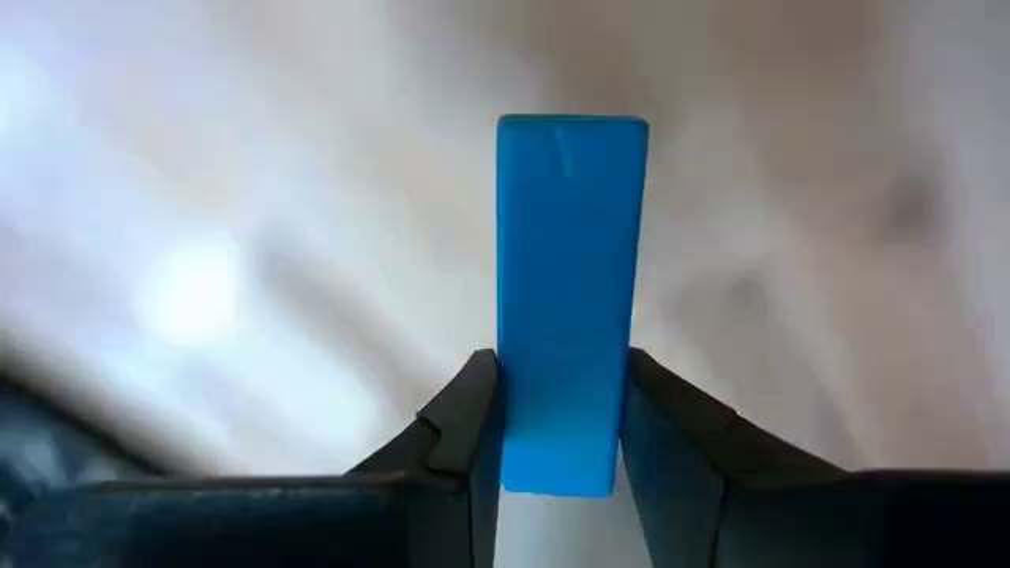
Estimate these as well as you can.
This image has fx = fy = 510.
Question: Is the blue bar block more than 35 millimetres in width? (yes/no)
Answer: no

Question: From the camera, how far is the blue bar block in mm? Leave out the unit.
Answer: 78

